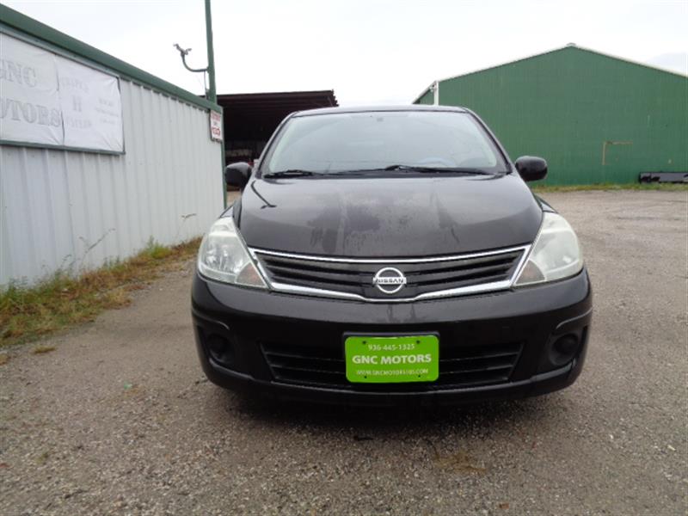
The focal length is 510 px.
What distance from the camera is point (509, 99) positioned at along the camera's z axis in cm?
2062

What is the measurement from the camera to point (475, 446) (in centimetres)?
193

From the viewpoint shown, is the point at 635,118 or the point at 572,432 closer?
the point at 572,432

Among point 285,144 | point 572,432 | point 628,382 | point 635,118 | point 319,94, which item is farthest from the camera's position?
point 635,118

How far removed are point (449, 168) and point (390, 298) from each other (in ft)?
3.78

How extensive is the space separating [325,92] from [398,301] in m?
15.3

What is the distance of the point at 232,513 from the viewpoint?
1574mm

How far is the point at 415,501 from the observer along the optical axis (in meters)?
1.62

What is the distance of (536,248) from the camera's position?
1964 millimetres

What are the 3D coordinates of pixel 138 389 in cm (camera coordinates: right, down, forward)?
(-102, 65, 252)

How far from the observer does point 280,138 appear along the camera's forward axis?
3174 mm

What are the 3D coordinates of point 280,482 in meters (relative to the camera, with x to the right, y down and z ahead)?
(-0.22, 0.77, 1.74)

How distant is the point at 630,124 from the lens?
66.9 ft

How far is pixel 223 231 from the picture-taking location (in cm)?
218

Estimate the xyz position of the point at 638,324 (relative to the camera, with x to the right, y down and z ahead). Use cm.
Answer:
(201, 46, 346)

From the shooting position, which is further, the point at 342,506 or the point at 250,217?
the point at 250,217

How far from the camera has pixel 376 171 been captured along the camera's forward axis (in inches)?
105

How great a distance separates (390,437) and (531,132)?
20.9 meters

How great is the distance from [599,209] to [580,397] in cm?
1075

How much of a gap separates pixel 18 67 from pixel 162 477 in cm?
351

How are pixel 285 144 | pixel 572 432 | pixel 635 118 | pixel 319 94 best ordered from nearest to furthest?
1. pixel 572 432
2. pixel 285 144
3. pixel 319 94
4. pixel 635 118

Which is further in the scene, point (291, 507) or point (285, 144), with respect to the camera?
point (285, 144)

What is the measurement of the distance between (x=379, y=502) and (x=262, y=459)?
485 millimetres
